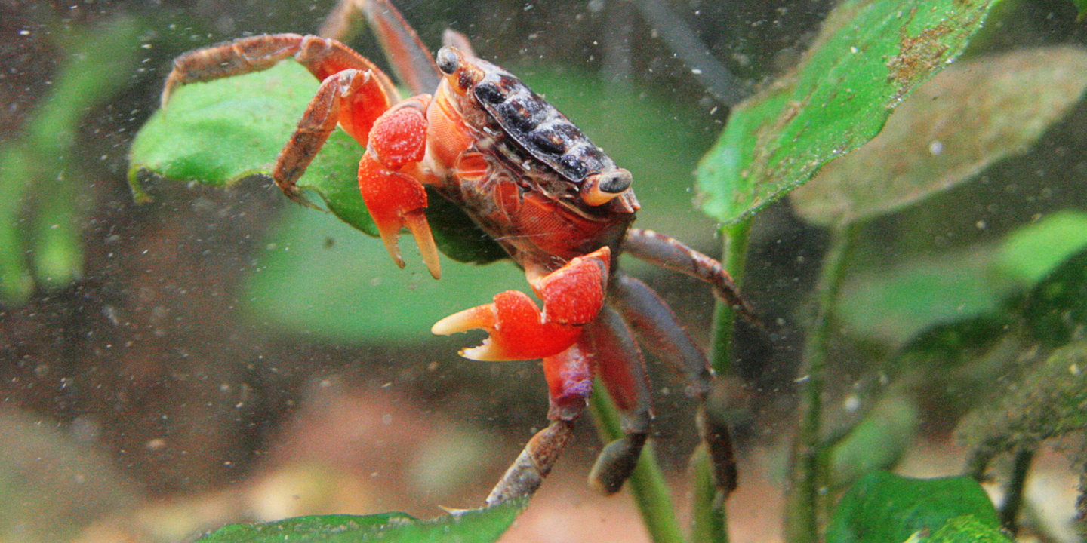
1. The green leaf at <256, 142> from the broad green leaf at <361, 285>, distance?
2.0 centimetres
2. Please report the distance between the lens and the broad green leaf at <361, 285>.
6.2 centimetres
